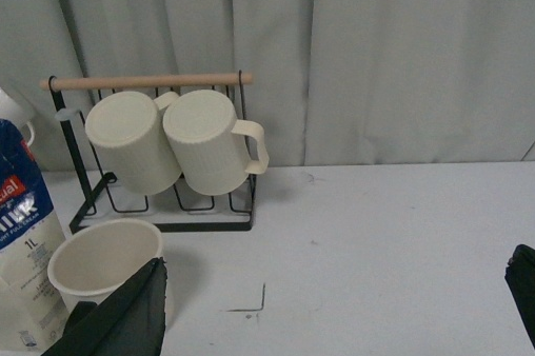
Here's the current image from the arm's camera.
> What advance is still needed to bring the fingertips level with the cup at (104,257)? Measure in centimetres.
23.7 centimetres.
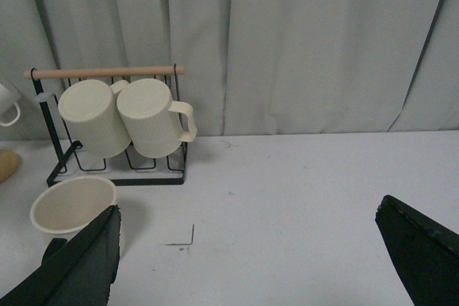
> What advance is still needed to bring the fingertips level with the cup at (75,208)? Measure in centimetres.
23.8 centimetres.
